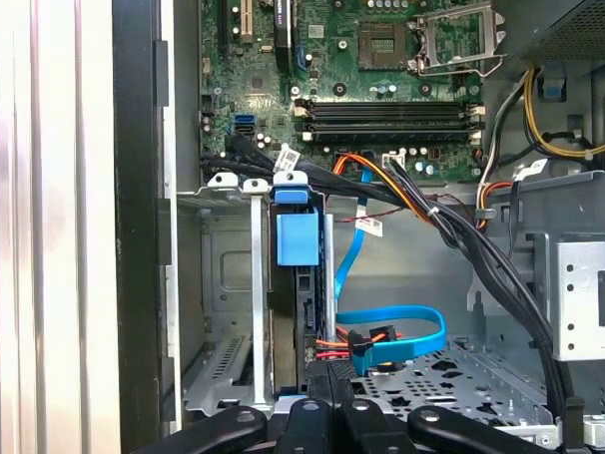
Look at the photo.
> Would you say pixel [393, 231] sits under 70 cm away from the camera?
A) Yes
B) No
A
> how far is it pixel [237, 26] to pixel [272, 149]
A) 5 cm
B) 11 cm
C) 8 cm
D) 16 cm
B
> Which is farther out, pixel [237, 26] or pixel [190, 375]?
A) pixel [237, 26]
B) pixel [190, 375]
A
